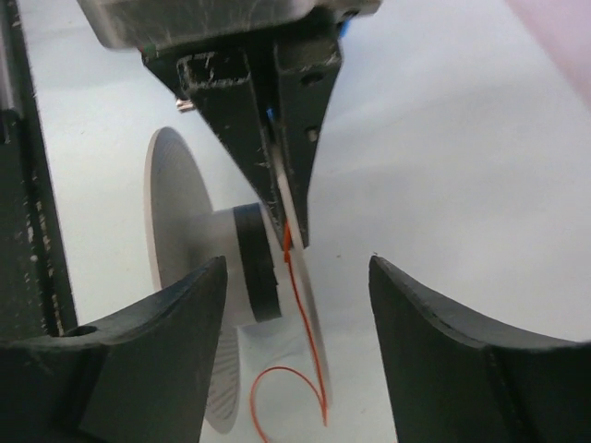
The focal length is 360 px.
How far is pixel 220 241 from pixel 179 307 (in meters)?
0.126

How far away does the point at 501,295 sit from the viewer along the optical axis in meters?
0.385

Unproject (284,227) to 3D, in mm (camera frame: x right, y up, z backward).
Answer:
(-8, -2, -192)

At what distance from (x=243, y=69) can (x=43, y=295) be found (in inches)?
12.31

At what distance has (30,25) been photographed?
1.401 feet

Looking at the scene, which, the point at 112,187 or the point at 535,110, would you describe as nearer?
the point at 112,187

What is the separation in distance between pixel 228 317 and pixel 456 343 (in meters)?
0.173

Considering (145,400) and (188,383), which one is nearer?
(145,400)

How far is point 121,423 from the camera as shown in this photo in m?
0.068

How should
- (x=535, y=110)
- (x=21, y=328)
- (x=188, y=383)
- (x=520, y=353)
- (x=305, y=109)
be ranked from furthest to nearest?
(x=535, y=110)
(x=21, y=328)
(x=305, y=109)
(x=188, y=383)
(x=520, y=353)

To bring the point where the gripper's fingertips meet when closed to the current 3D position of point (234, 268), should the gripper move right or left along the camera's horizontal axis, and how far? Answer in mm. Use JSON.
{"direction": "left", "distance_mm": 37}

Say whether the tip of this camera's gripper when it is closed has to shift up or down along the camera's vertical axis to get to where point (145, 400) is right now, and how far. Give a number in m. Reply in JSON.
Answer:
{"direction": "down", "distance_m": 0.019}

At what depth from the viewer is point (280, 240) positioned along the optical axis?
0.202 metres

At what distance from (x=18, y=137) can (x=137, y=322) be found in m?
0.401

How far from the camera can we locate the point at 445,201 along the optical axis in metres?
0.420

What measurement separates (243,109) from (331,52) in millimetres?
37

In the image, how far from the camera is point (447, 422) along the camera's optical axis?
7.5 centimetres

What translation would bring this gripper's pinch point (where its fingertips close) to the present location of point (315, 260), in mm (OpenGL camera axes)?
(17, -21, -219)

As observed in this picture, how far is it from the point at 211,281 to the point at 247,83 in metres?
0.068

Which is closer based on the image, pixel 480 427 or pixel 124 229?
pixel 480 427

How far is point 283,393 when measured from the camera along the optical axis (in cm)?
31.7

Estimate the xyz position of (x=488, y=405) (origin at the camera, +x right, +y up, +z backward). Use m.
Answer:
(0.032, -0.030, -0.060)

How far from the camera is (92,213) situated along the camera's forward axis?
35.4 cm

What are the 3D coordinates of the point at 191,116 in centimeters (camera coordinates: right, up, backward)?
(-12.4, 12.2, -41.1)

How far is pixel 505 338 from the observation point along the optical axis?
0.067 m

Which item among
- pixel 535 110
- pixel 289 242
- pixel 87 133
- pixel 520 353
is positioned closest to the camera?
pixel 520 353

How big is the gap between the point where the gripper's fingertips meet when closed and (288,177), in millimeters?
45
